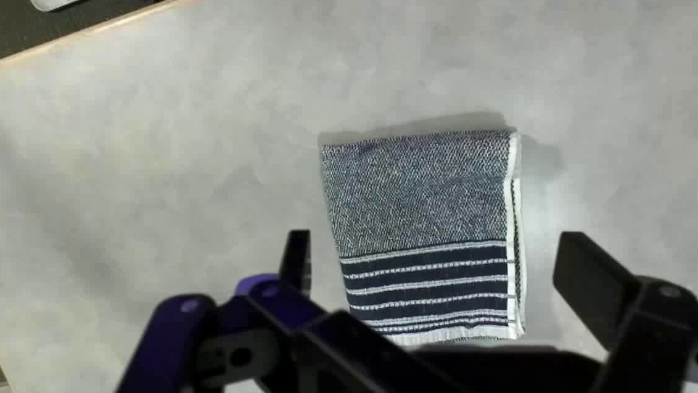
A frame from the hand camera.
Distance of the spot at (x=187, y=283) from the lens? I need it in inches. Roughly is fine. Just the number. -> 24
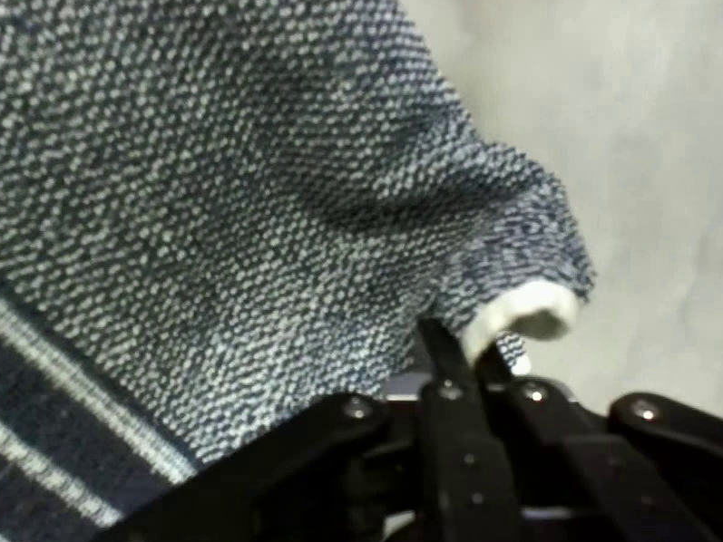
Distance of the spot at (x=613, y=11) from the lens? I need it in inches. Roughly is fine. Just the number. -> 10
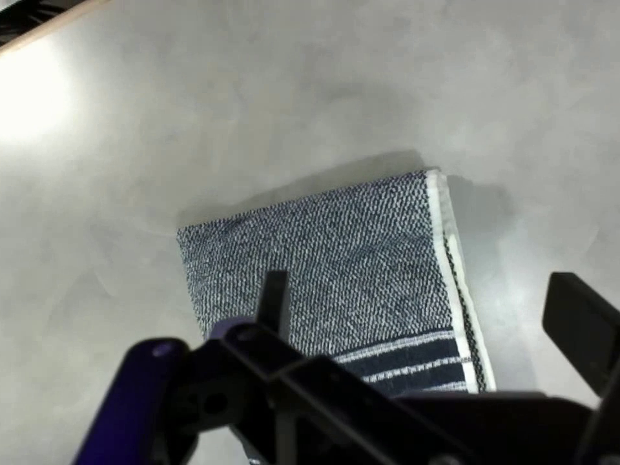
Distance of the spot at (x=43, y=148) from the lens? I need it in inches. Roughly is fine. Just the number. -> 16
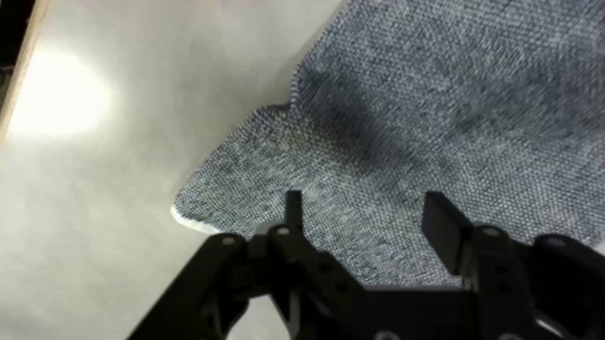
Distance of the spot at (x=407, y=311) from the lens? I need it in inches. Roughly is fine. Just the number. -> 3
